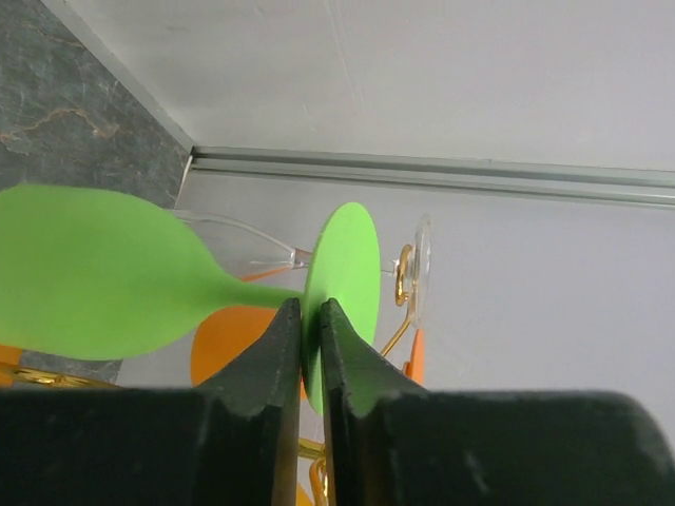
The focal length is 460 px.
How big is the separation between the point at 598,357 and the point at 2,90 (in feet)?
1.91

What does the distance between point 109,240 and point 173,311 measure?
1.33 inches

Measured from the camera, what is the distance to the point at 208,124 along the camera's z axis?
56.8cm

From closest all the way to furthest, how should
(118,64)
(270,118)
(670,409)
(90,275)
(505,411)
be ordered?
(505,411) → (90,275) → (670,409) → (118,64) → (270,118)

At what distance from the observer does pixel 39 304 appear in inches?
5.89

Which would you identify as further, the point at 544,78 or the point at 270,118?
the point at 270,118

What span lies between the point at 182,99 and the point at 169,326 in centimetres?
43.0

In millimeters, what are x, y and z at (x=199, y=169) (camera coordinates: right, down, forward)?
(-195, -118, 635)

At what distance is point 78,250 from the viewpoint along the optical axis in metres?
0.15

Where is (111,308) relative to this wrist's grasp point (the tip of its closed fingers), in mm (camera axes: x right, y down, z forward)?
(-70, 2, 6)

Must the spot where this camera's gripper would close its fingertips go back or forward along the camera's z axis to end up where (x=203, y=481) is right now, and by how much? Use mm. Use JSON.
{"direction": "back", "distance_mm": 116}

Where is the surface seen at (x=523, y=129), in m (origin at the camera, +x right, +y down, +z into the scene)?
(0.185, -0.124, 0.463)

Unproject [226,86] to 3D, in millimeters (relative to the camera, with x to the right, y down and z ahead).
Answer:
(-121, -180, 488)

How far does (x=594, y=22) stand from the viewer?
336mm

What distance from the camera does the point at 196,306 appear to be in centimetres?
16.4

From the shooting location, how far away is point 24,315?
0.15 meters

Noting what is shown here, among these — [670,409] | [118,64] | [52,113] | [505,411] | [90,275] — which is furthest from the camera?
[118,64]

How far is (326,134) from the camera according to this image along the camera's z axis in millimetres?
542

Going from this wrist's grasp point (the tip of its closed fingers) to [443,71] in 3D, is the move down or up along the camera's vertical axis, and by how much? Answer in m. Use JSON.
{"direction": "up", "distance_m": 0.179}

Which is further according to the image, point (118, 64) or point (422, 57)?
point (118, 64)

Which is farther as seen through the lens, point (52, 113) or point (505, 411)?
point (52, 113)

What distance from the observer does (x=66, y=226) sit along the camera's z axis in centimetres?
15.6

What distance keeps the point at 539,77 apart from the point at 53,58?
16.70 inches

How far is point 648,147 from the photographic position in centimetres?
45.0

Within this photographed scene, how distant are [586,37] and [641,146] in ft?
0.52

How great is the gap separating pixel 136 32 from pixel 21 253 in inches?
14.26

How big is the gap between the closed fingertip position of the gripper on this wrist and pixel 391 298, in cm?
38.2
